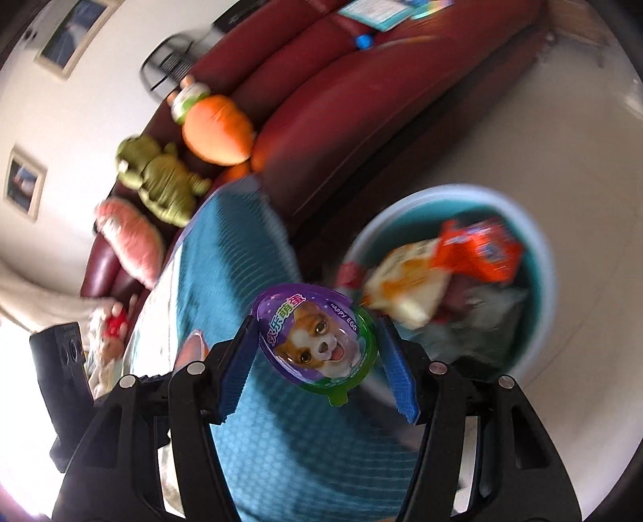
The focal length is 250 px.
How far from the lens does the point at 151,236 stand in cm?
95.2

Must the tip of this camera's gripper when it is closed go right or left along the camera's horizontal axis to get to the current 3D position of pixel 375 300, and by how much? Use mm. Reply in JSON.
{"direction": "right", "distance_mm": 57}

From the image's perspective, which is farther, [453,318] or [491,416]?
[453,318]

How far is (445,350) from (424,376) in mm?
172

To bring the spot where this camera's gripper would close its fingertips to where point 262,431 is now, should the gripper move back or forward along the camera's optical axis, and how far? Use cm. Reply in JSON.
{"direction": "forward", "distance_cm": 4.9}

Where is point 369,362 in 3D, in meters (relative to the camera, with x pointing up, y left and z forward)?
(-0.048, -0.024, 0.108)

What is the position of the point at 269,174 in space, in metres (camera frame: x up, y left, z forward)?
(0.217, 0.122, 0.595)

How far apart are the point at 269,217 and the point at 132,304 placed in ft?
3.96

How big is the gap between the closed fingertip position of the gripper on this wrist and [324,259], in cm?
62.3

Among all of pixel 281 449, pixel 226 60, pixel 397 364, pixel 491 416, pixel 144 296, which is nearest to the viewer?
pixel 491 416

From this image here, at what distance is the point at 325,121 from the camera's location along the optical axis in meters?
0.53

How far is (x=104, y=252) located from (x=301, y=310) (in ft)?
5.03

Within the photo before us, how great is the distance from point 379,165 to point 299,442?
1.956 feet

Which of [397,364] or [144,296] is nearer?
[397,364]

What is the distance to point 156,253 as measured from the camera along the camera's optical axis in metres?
0.94

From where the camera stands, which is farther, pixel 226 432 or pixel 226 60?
pixel 226 60

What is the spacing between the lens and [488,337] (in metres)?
0.19

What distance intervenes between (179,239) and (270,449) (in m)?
0.64

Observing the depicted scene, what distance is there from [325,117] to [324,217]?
0.26m

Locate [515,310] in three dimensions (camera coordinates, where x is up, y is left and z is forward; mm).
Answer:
(-47, -186, 175)

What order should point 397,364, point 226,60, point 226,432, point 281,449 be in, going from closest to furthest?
1. point 397,364
2. point 281,449
3. point 226,432
4. point 226,60

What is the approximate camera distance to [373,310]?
0.24 m

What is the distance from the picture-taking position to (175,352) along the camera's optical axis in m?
0.35

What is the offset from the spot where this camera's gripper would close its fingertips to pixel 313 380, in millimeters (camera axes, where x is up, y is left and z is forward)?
(-19, 3, -26)

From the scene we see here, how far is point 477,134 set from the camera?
0.67m

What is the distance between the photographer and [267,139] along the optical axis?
71.7 cm

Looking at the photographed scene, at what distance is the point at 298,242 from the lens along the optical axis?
65.9 centimetres
